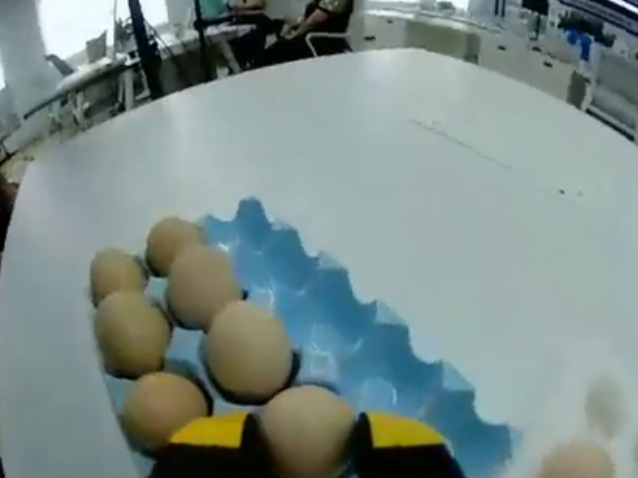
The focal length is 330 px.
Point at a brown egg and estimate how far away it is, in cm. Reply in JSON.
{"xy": [204, 286], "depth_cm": 16.0}
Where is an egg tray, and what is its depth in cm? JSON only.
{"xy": [353, 348], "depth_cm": 15.8}
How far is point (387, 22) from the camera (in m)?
2.493
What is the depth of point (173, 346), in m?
0.148
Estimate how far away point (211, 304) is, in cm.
16.0
